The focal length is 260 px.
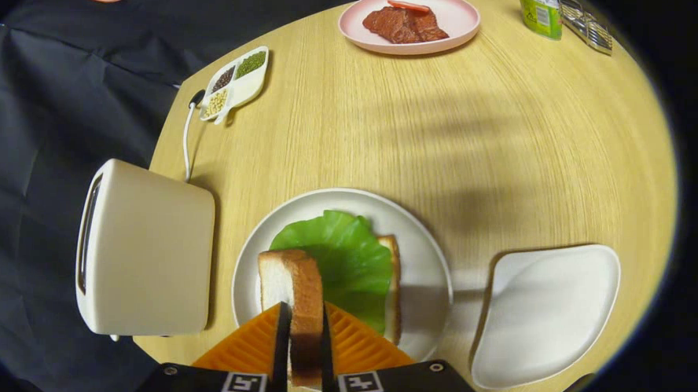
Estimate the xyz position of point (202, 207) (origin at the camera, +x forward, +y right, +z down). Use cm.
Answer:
(26.9, -17.2, 1.5)

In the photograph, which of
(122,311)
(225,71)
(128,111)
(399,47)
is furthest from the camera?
(128,111)

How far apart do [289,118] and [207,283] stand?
0.845 feet

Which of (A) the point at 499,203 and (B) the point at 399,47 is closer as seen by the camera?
(A) the point at 499,203

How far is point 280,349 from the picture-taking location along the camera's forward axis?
8.8 centimetres

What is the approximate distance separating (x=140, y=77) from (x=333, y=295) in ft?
3.304

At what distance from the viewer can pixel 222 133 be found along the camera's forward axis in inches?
14.39

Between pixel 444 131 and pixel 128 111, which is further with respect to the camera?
pixel 128 111

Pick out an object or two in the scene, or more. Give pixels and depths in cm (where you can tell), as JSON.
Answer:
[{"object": "creased black cloth wall", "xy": [30, 146]}, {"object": "bread slice", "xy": [297, 299], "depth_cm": 11.4}, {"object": "greens", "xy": [344, 255], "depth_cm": 20.1}]

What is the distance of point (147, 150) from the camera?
0.741m

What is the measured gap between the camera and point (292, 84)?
1.107 ft

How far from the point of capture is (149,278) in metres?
0.185

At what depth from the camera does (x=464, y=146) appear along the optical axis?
8.46 inches

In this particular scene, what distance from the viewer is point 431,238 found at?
0.172 metres

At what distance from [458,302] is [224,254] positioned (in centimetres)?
26.2

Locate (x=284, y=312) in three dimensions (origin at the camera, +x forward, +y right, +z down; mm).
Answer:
(124, -33, 73)

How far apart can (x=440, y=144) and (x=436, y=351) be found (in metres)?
0.207

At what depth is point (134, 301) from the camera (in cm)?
16.2
